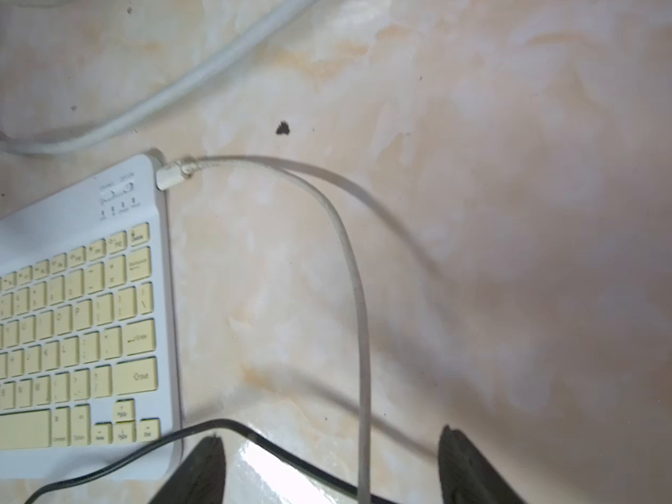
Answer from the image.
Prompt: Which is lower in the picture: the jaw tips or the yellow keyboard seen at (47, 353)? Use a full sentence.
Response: In the picture, the jaw tips appear lower than the yellow keyboard seen at (47, 353).

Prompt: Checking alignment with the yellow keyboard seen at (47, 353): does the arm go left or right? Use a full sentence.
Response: The yellow keyboard seen at (47, 353) lies to the gripper's left.

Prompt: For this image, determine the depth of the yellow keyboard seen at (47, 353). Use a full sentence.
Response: From where the picture was taken, the yellow keyboard seen at (47, 353) is about 8 inches away.

